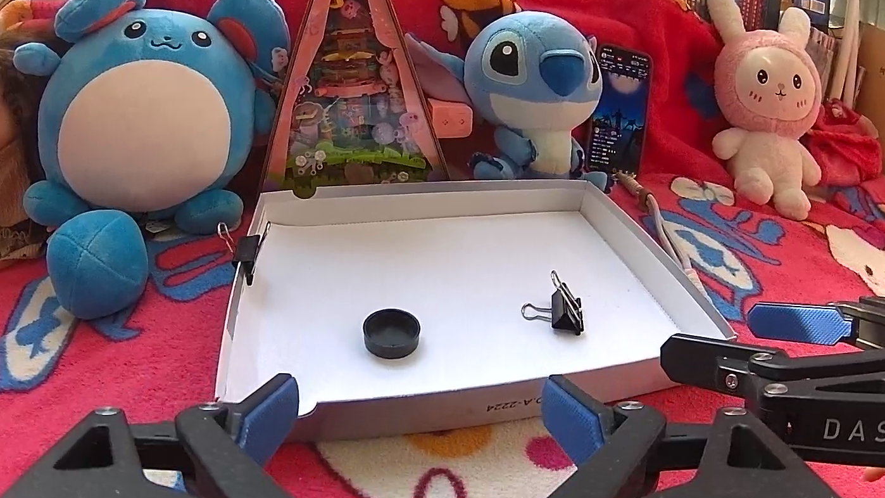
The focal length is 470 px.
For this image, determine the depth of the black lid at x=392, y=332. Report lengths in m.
approximately 0.283 m
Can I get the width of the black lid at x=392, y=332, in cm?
approximately 3.4 cm
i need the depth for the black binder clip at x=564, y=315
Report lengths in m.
approximately 0.299 m
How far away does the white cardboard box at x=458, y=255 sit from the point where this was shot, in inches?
approximately 14.8 in
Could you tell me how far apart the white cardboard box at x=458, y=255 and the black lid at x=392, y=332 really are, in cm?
approximately 11.4 cm
